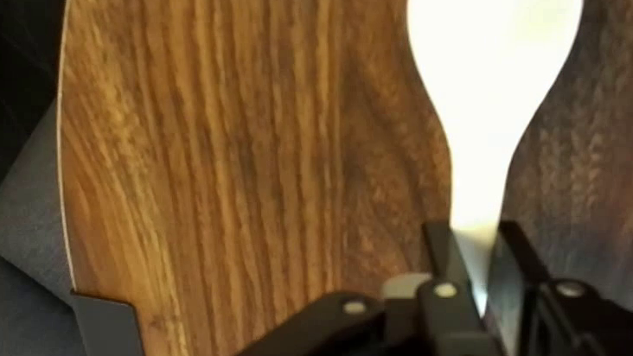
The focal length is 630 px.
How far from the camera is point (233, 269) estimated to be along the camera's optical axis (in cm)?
23.1

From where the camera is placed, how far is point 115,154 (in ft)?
0.715

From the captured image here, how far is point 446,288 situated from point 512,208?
70 mm

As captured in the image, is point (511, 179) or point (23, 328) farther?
point (23, 328)

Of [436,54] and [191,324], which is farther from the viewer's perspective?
[191,324]

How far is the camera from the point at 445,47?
14.6 cm

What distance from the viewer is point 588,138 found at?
6.65 inches

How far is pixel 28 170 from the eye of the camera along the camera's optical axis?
125.5cm

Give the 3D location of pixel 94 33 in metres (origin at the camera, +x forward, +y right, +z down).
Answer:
(0.195, -0.066, -0.043)

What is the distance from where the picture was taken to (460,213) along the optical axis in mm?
158

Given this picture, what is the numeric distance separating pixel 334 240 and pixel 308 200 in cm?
1.7

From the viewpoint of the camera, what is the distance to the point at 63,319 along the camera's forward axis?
1343 millimetres

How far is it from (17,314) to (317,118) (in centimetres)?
129.9

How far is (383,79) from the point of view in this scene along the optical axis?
17.7cm

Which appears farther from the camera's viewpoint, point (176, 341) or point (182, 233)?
point (176, 341)

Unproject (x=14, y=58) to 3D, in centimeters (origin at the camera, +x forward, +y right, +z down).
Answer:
(160.1, -73.3, -29.0)

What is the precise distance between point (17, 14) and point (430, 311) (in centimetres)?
163.4
